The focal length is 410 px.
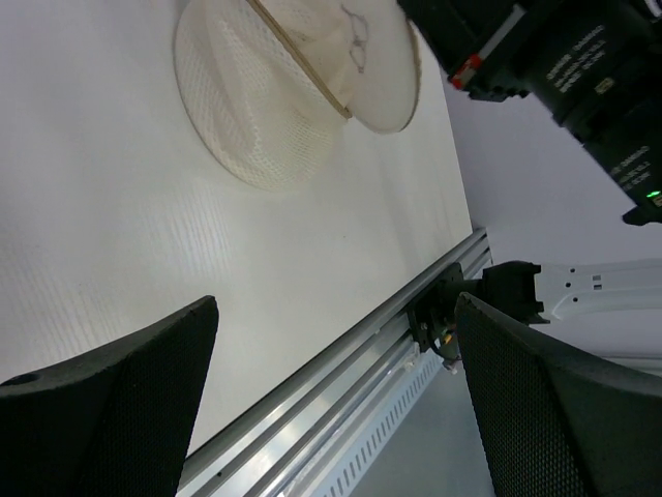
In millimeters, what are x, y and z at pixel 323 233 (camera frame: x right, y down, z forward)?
(-13, -17, 405)

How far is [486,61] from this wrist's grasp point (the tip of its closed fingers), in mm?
158

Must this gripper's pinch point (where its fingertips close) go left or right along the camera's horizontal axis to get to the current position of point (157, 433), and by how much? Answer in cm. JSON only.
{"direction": "left", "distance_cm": 4.3}

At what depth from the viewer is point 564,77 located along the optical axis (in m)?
0.20

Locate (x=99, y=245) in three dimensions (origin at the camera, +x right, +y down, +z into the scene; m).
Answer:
(-0.138, -0.003, 0.234)

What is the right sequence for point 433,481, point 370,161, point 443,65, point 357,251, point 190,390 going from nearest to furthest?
point 190,390, point 443,65, point 357,251, point 370,161, point 433,481

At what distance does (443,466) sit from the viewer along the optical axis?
569 mm

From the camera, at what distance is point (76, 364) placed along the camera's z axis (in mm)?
84

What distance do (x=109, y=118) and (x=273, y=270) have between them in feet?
0.54

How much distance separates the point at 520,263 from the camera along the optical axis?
51.4cm

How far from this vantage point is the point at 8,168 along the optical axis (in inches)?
7.96

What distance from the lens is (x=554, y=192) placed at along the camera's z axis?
0.75 meters

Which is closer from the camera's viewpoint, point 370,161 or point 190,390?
point 190,390

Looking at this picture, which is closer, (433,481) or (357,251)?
(357,251)

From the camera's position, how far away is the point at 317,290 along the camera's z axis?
38.7 centimetres

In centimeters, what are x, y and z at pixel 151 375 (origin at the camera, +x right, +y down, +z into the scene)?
(-4.4, 3.0, 9.7)

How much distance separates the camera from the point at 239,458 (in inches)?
11.64

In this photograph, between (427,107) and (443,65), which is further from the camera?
(427,107)

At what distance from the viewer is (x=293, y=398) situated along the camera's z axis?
0.35 meters

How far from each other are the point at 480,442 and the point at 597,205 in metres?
0.47

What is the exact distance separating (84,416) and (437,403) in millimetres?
563

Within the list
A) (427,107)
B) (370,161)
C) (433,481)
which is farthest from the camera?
(427,107)

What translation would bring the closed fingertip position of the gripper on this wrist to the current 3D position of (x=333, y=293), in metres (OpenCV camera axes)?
(-0.001, 0.025, 0.259)

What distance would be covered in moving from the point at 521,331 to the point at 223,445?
0.25 metres

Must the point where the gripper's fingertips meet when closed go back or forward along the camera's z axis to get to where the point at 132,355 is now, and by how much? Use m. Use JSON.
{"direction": "back", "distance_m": 0.060}

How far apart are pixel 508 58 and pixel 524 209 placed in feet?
2.12

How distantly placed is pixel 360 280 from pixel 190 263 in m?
0.21
